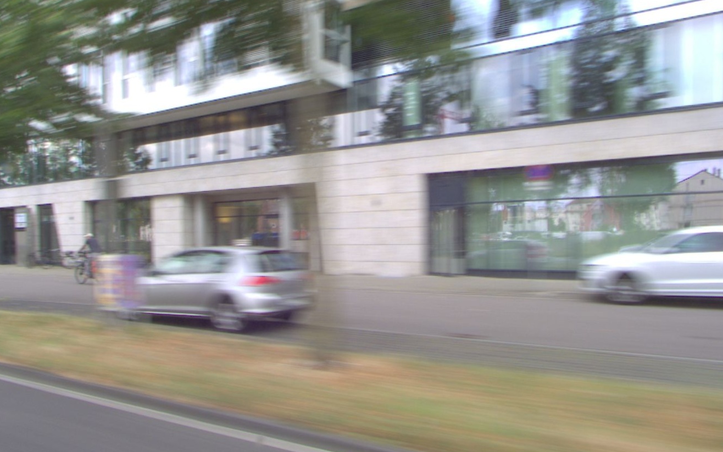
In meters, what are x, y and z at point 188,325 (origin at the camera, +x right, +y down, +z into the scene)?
(-3.21, 1.78, 9.82)

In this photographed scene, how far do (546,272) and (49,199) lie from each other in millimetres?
28701

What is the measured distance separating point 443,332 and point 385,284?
302 inches

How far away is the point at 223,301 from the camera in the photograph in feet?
29.8

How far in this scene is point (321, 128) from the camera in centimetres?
598

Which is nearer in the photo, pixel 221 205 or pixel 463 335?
pixel 463 335

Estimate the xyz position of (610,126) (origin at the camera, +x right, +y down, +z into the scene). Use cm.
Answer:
(735, -283, 1643)

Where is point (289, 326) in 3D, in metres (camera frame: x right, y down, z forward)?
(-1.34, 1.78, 9.83)

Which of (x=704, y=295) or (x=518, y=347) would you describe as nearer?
(x=518, y=347)

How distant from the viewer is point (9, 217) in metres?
35.5

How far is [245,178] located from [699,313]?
17848 mm

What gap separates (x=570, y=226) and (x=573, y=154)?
220 cm

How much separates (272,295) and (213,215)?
2011 cm

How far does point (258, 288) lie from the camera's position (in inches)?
349

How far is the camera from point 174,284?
9.62 metres

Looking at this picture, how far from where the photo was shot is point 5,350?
690 centimetres

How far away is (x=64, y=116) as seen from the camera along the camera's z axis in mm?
10406

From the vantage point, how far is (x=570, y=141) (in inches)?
668

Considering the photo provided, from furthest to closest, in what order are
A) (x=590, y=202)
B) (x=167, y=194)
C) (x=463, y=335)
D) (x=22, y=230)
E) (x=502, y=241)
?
1. (x=22, y=230)
2. (x=167, y=194)
3. (x=502, y=241)
4. (x=590, y=202)
5. (x=463, y=335)

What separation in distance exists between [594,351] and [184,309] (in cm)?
672

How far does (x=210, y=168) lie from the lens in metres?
24.8

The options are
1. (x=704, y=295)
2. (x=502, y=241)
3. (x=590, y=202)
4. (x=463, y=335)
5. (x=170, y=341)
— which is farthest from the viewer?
(x=502, y=241)
